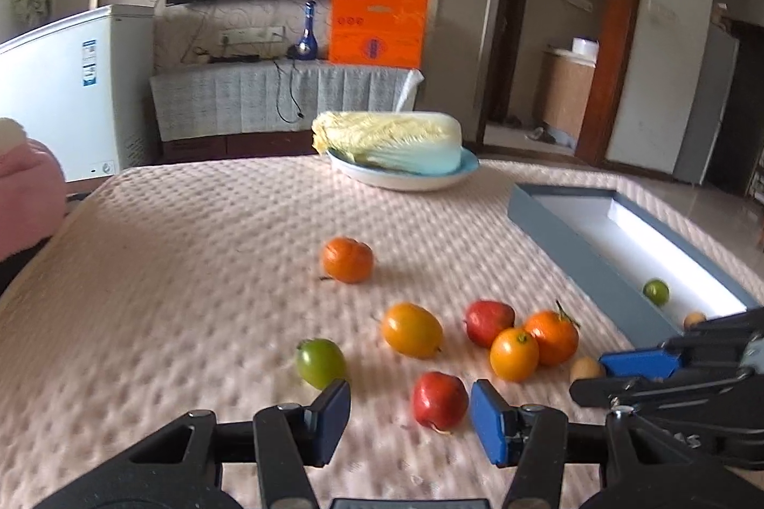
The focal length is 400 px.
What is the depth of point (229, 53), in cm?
168.9
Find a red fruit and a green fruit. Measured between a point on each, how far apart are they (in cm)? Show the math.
Red fruit: pixel (439, 401), depth ≈ 20.4 cm
Green fruit: pixel (321, 362), depth ≈ 22.0 cm
Offset in the image plane ≈ 6.7 cm
Depth offset = 22.0 - 20.4 = 1.6 cm
Distance = √(offset in the image plane² + depth offset²) = √(6.7² + 1.6²) = 6.9 cm
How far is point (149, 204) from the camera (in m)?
0.398
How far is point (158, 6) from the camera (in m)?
1.375
